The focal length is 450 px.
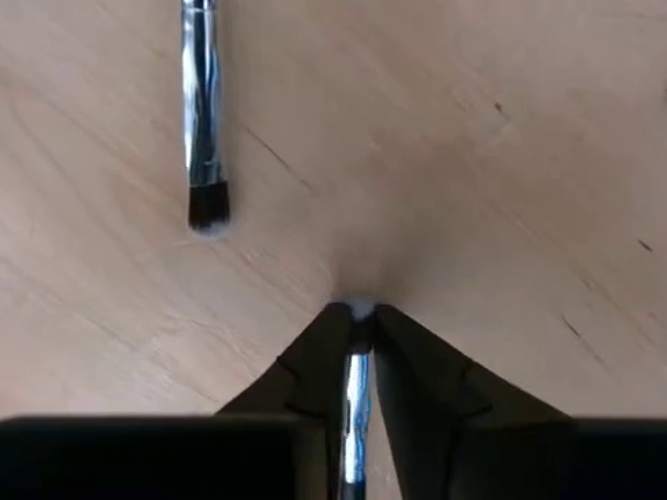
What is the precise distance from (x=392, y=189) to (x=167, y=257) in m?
0.05

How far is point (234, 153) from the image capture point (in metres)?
0.09

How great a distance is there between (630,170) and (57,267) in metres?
0.13

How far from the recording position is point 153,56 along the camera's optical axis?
84 millimetres

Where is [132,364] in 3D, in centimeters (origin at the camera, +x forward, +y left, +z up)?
(12.1, 5.5, -3.1)

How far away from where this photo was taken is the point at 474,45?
82 mm

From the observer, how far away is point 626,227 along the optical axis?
9.7 centimetres

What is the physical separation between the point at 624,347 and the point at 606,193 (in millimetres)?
42

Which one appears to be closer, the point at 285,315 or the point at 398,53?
the point at 398,53

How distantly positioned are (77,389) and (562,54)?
0.473ft

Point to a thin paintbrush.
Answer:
(356, 382)

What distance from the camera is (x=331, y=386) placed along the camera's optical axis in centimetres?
6.6

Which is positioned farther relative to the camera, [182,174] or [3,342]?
[3,342]

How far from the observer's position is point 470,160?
0.09 metres

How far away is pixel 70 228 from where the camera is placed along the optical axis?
10.2cm

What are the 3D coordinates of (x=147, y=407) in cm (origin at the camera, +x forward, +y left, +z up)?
(12.8, 5.3, -4.5)

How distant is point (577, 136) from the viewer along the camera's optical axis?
0.09 meters
